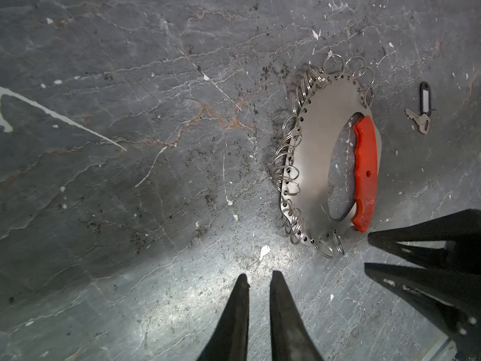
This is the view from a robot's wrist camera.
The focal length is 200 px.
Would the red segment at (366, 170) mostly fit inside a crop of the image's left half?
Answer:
no
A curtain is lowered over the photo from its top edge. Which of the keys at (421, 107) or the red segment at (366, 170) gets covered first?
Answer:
the keys
